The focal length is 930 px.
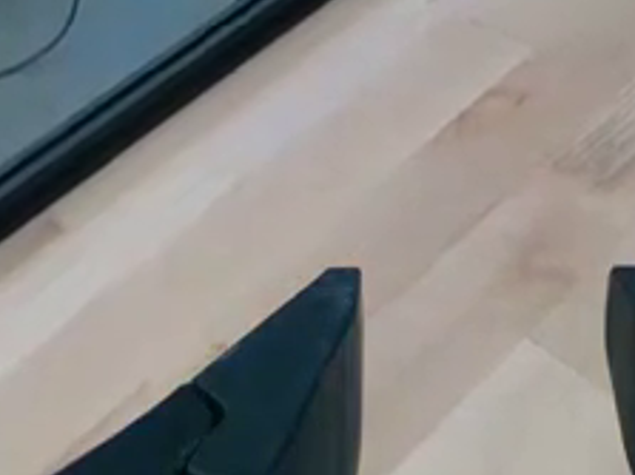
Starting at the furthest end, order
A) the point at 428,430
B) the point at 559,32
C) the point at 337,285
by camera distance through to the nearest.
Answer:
the point at 559,32 → the point at 428,430 → the point at 337,285

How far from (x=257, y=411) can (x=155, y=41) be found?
6.608ft

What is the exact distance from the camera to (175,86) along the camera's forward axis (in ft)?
1.438

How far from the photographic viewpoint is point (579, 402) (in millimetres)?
297

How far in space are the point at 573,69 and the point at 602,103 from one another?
0.082 feet

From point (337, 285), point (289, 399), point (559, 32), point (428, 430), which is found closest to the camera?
point (289, 399)

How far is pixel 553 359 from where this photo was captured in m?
0.308

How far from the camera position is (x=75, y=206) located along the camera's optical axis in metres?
0.422

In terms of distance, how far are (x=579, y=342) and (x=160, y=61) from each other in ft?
0.795

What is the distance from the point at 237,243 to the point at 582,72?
163mm

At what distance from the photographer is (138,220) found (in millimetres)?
404

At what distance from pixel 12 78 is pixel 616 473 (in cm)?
198.9

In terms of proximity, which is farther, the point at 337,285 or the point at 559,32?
the point at 559,32

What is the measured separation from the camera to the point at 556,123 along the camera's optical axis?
372mm

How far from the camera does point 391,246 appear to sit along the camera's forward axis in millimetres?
358

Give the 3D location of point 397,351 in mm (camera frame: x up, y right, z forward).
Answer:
(-39, 29, 328)

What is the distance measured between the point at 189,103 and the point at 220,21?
45mm

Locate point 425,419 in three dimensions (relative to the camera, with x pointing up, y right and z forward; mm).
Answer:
(-59, 36, 309)

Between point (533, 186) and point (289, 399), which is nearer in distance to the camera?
point (289, 399)

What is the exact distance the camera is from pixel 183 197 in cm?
40.5

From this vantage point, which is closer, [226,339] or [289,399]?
[289,399]

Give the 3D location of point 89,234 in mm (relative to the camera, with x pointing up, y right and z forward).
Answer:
(2, -97, 407)

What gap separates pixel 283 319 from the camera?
92 mm
